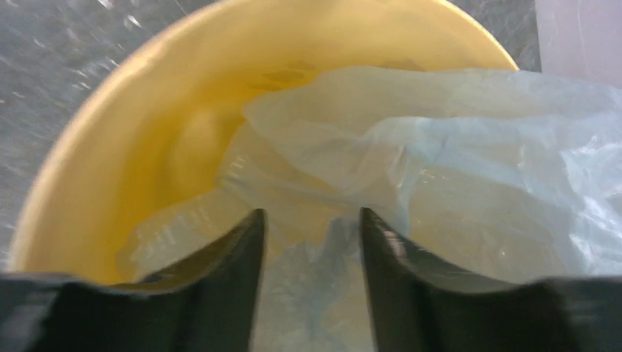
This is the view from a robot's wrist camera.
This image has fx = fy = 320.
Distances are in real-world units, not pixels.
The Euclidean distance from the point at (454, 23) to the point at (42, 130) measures 31.9cm.
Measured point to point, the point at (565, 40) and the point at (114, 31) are 64.8cm apart.
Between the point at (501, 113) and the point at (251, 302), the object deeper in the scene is the point at (501, 113).
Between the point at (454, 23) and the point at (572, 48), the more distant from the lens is the point at (572, 48).
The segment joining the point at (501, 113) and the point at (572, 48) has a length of 54.3cm.
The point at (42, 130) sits 26.4cm from the camera.
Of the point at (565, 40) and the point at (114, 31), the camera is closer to the point at (114, 31).
